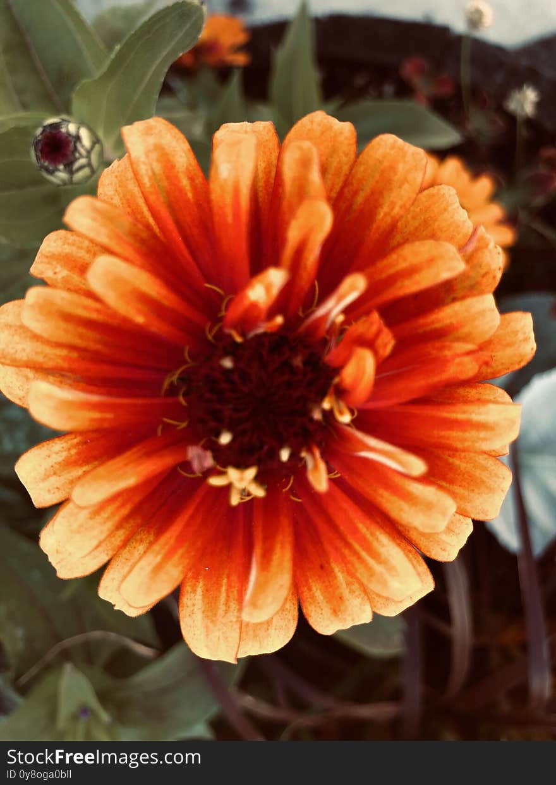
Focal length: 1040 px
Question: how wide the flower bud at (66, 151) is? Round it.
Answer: Somewhere near 1 centimeter.

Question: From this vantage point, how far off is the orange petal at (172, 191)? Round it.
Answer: The camera is 14 centimeters from the orange petal at (172, 191).

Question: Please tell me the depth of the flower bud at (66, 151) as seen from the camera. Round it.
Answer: Somewhere near 16 centimeters.

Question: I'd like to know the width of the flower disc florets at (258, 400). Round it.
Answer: I'd put it at 2 centimeters.

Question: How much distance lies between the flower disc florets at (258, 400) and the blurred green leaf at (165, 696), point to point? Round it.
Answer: Around 7 centimeters, point to point.

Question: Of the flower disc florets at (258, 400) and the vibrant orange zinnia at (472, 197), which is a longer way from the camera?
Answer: The vibrant orange zinnia.

